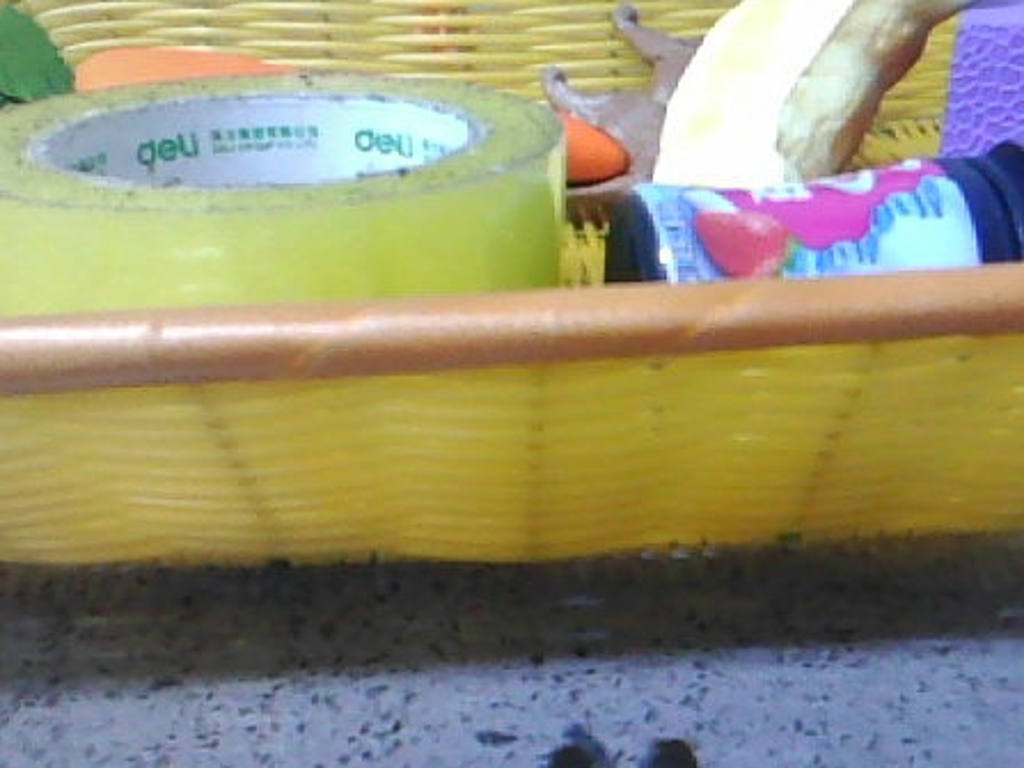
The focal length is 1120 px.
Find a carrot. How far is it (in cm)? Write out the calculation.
Location: (117, 65)
Edge pixels: (77, 71), (250, 55)
Apparent span = √((250 − 77)² + (71 − 55)²) = 174 px
Actual span ≈ 4.4 cm
Depth = focal length × actual span / apparent span = 1120 × 4.4 / 174 = 28.3 cm
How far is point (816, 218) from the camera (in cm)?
21.0
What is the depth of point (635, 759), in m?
0.107
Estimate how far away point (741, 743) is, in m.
0.176
